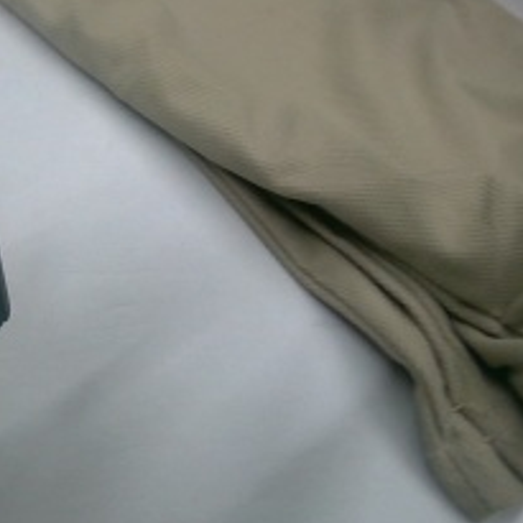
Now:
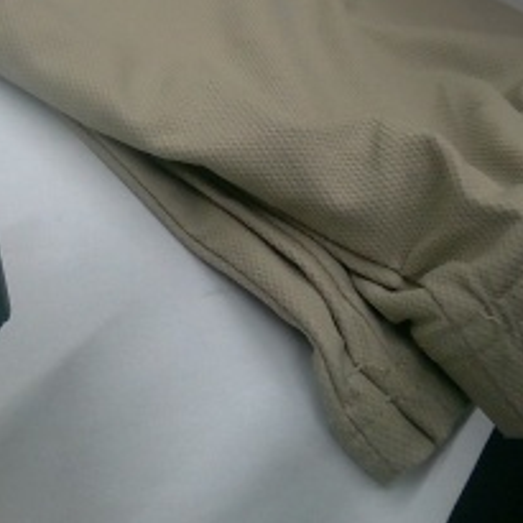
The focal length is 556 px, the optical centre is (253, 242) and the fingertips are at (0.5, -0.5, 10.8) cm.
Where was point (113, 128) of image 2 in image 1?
[238, 166]
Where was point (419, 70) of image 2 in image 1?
[517, 127]
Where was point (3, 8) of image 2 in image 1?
[143, 51]
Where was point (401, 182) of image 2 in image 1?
[511, 236]
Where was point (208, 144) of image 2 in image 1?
[328, 187]
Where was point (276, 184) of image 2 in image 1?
[389, 229]
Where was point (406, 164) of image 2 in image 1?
[517, 220]
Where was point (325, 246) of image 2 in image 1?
[430, 289]
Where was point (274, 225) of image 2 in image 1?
[382, 266]
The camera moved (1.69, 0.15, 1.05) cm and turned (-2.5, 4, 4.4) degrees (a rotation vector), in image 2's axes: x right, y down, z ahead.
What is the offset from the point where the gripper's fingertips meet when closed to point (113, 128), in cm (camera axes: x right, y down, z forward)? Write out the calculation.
Match in image 1: (238, 166)
Lens distortion: small
Without the rotation = (238, 166) rotated by (2.5, -4, -4.4) degrees = (192, 144)
Shift in x = 192 - 113 = 79 px
Pixels from centre = 192 - 253 = -61 px
Depth = (focal length × move right - pixels from centre × move ahead) / shift = (556 × 1.69 - (-61) × 1.05) / 79 = (939.64 - (-64.05)) / 79 = 1003.69 / 79 = 12.7 cm
Right of the camera = (x - centre x) × depth / focal length = (113 - 253) × 12.7 / 556 = -3.2 cm
Down from the camera = (y - centre y) × depth / focal length = (128 - 242) × 12.7 / 556 = -2.6 cm
Offset = (right, down, depth) - fingertips = (-3.2, -2.6, 12.7) - (0.5, -0.5, 10.8) = (-3.7, -2.1, 1.9) cm
Would closing now pinch that exact spot? no
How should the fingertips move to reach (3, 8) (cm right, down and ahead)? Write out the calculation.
Match in image 1: (143, 51)
Lens distortion: small
Without the rotation = (143, 51) rotated by (2.5, -4, -4.4) degrees = (84, 31)
Shift in x = 84 - 3 = 81 px
Pixels from centre = 84 - 253 = -169 px
Depth = (focal length × move right - pixels from centre × move ahead) / shift = (556 × 1.69 - (-169) × 1.05) / 81 = (939.64 - (-177.45)) / 81 = 1117.09 / 81 = 13.8 cm
Right of the camera = (x - centre x) × depth / focal length = (3 - 253) × 13.8 / 556 = -6.2 cm
Down from the camera = (y - centre y) × depth / focal length = (8 - 242) × 13.8 / 556 = -5.8 cm
Offset = (right, down, depth) - fingertips = (-6.2, -5.8, 13.8) - (0.5, -0.5, 10.8) = (-6.7, -5.3, 3.0) cm
Would closing now pinch that exact spot? no
